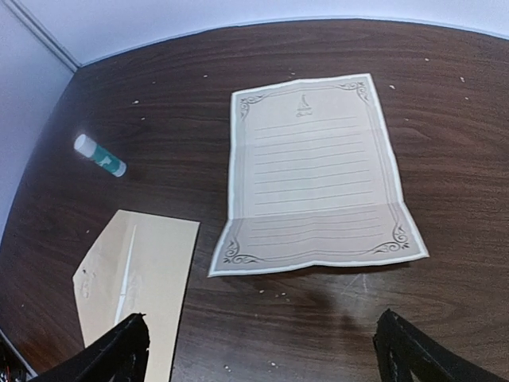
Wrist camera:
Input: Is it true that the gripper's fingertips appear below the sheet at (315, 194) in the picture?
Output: Yes.
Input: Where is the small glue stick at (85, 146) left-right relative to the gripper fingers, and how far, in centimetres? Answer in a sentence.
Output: Compared with the fingertips, the small glue stick at (85, 146) sits off to the side by 22.8 cm to the left.
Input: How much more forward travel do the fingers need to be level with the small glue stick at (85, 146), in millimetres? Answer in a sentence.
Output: Only counting the approach direction, the small glue stick at (85, 146) is forward of the fingertip plane by 233 mm.
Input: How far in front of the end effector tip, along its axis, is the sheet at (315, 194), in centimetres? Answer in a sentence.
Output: In the pointing direction, the distance still to close between the jaws and the sheet at (315, 194) is 19.1 cm.
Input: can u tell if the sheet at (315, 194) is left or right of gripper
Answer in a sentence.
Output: Relative to the gripper, the sheet at (315, 194) is on the right.
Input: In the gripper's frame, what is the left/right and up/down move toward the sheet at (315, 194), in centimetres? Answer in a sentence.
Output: The alignment correction needed for the sheet at (315, 194) in the end effector's frame is 5.7 cm to the right and 3.0 cm down.
